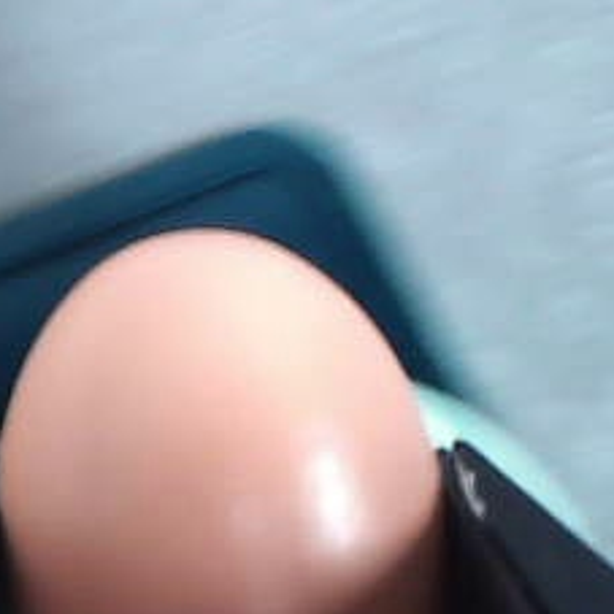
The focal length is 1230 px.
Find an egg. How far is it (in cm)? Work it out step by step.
Position in the image: (223, 482)
Opposite edges: (6, 535), (442, 535)
Size in pixels = 442 - 6 = 436 px
Actual size ≈ 3.9 cm
Depth = focal length * actual size / size in pixels = 1230 * 3.9 / 436 = 11.0 cm
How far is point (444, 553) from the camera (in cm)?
11.4
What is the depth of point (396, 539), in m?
0.107
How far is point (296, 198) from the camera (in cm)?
36.8
